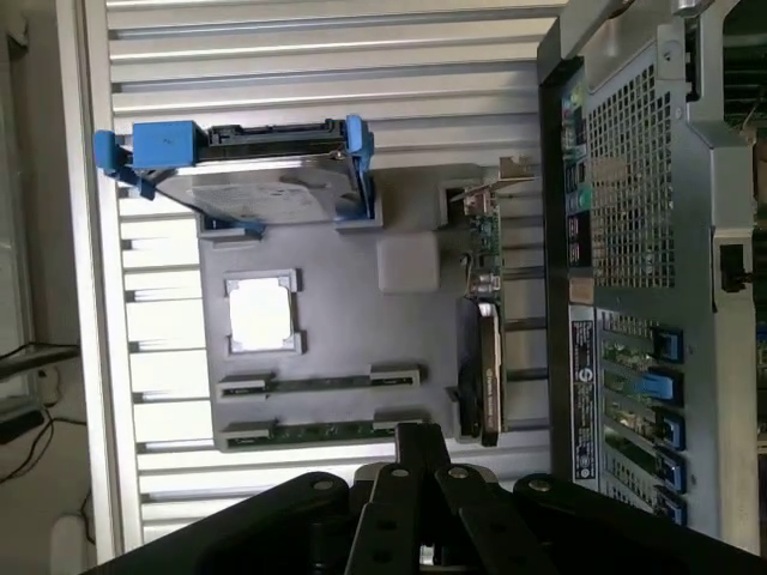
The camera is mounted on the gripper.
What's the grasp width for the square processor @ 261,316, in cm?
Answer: Just about 4.8 centimeters.
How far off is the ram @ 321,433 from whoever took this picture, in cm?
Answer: 34.9 centimeters or so.
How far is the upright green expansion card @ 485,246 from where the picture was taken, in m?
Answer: Around 0.288 meters.
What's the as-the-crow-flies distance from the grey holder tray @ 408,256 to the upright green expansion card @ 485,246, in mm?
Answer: It's about 89 millimeters.
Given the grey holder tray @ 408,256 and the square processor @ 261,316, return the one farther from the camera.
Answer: The square processor is further.
